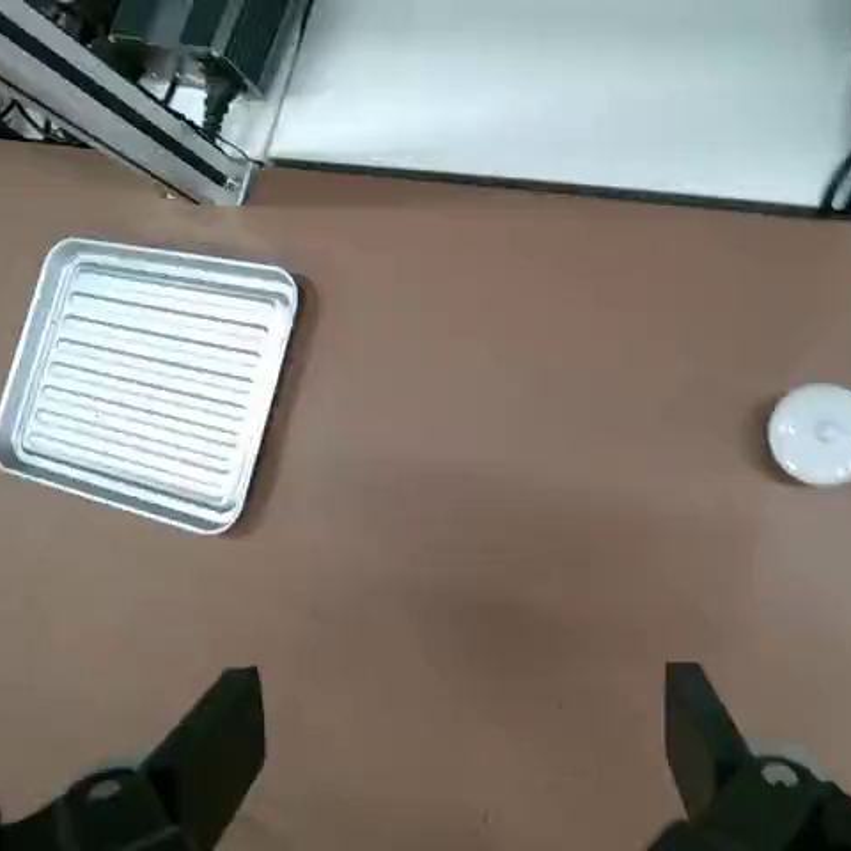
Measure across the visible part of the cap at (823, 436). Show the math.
True size ≈ 5.2 cm
Endpoints: (823, 383), (823, 486)
Apparent size = 486 − 383 = 103 px
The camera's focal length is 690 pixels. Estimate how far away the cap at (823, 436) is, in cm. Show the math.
Depth = focal length × true size ÷ apparent size = 690 × 5.2 ÷ 103 = 34.8 cm
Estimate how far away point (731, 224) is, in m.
0.415
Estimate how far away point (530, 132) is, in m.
0.466
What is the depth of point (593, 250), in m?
0.438
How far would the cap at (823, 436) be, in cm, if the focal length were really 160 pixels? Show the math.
Depth = focal length × true size ÷ apparent size = 160 × 5.2 ÷ 103 = 8.1 cm
